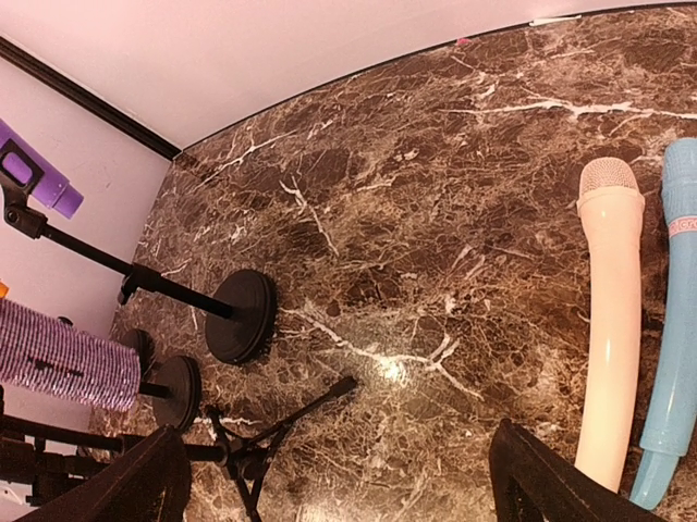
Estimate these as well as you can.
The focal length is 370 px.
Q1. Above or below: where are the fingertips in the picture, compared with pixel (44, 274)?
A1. In the picture, the fingertips are below pixel (44, 274).

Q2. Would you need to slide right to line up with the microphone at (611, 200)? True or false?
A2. True.

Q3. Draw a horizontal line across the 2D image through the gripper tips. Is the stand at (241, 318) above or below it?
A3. The stand at (241, 318) appears above the gripper tips in the 2D image.

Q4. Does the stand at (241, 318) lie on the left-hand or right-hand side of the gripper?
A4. Hmm, left.

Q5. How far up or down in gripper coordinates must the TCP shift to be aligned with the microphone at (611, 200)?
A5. You'd move 4.1 cm up.

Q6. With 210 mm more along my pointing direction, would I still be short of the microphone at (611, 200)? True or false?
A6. False.

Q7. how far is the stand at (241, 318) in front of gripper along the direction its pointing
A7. The stand at (241, 318) is 26.7 cm ahead.

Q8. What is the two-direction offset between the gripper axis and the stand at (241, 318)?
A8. You'd move 10.7 cm left and 13.8 cm down.

